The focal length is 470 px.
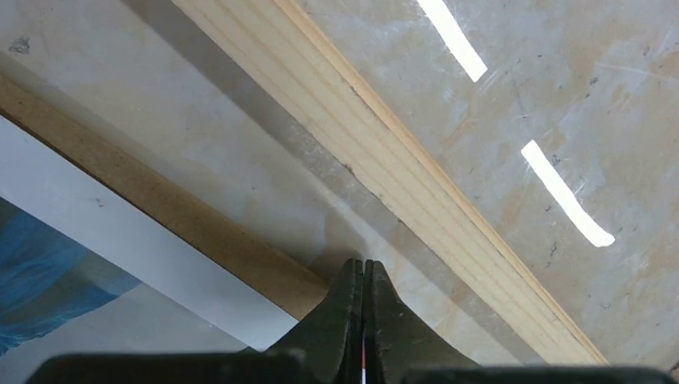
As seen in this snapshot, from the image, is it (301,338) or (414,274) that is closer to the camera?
(301,338)

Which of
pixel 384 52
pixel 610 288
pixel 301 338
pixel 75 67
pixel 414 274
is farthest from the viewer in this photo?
pixel 610 288

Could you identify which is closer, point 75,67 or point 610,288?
point 75,67

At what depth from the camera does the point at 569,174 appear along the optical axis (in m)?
0.165

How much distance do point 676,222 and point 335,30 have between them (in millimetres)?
174

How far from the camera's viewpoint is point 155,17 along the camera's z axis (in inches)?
4.23

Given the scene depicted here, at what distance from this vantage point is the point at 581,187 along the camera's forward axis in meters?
0.169

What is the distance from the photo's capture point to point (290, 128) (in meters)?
0.126

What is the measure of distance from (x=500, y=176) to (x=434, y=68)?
46 mm

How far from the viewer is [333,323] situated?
0.303ft

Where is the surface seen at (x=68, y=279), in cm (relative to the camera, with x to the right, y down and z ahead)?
(-6.9, 2.2, 12.1)

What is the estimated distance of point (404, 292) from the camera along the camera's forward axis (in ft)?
0.528

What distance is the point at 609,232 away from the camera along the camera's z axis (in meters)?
0.184

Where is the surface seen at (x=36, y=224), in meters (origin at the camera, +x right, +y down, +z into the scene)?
(-0.072, 0.008, 0.113)

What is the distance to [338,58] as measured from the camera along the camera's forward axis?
0.124 metres

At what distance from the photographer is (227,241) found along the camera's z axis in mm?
132

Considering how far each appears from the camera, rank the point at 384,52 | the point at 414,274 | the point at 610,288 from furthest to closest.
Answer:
the point at 610,288, the point at 414,274, the point at 384,52

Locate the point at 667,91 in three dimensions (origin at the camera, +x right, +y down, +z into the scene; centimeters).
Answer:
(12.0, -3.7, 16.4)

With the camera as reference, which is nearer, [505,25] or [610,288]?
[505,25]

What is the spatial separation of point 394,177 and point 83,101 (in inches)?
3.24

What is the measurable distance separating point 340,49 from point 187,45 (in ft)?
0.124

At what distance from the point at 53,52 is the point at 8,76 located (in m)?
0.011
